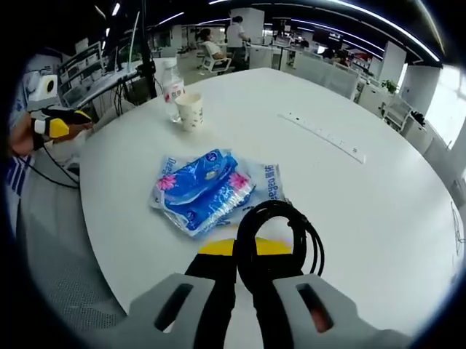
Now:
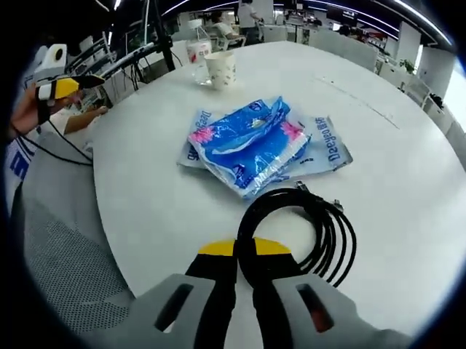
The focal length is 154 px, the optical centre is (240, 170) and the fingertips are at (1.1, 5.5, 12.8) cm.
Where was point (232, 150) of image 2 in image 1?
[184, 202]
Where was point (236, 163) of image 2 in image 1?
[189, 209]
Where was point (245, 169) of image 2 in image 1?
[196, 214]
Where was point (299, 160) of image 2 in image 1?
[242, 207]
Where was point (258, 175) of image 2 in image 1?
[205, 220]
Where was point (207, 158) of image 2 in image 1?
[166, 207]
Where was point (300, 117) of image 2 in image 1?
[249, 167]
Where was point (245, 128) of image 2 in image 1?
[199, 179]
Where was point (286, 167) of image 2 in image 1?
[229, 213]
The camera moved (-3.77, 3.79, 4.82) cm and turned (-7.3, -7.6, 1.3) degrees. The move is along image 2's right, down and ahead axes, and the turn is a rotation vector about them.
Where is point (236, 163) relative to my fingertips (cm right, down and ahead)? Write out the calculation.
In image 1: (189, 209)
Lens distortion: too large to triangulate
Estimated depth ~ 15.8 cm
Right of the camera = (x - centre x) * depth / focal length = (236 - 240) * 15.8 / 154 = -0.4 cm
Down from the camera = (y - centre y) * depth / focal length = (163 - 170) * 15.8 / 154 = -0.7 cm
From the fingertips = (right, down, depth) - fingertips = (-0.4, -0.7, 15.8) - (1.1, 5.5, 12.8) = (-1.5, -6.2, 3.0) cm
Would closing now pinch that exact spot? no
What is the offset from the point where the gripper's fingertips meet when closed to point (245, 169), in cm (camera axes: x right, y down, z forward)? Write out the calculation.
In image 1: (196, 214)
Lens distortion: too large to triangulate
Estimated depth ~ 15.8 cm
Right of the camera = (x - centre x) * depth / focal length = (245 - 240) * 15.8 / 154 = 0.5 cm
Down from the camera = (y - centre y) * depth / focal length = (169 - 170) * 15.8 / 154 = -0.1 cm
From the fingertips = (right, down, depth) - fingertips = (0.5, -0.1, 15.8) - (1.1, 5.5, 12.8) = (-0.6, -5.6, 3.0) cm
Would closing now pinch that exact spot? no
